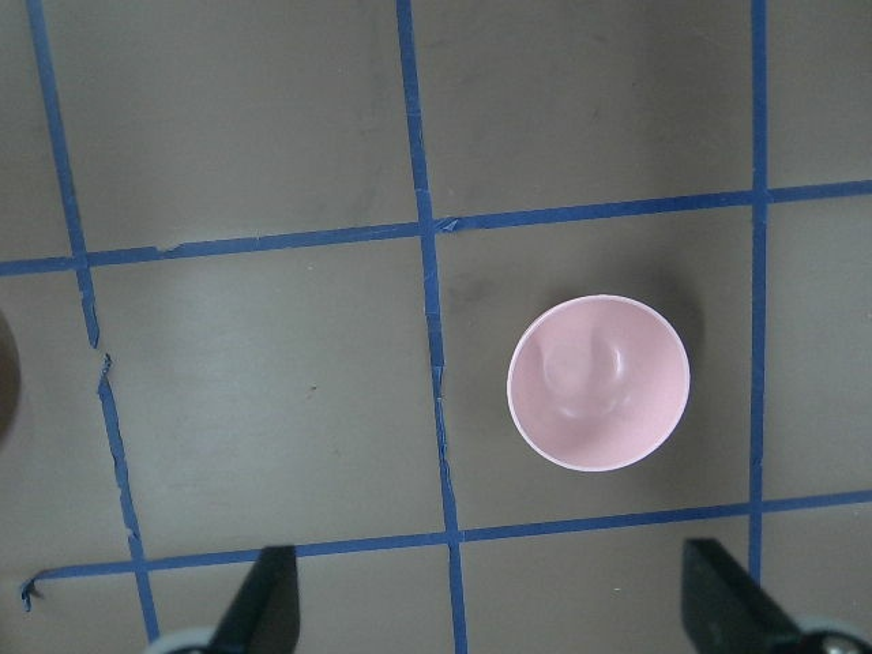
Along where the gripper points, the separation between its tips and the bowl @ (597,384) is 30.5 cm.
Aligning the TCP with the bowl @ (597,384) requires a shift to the right.
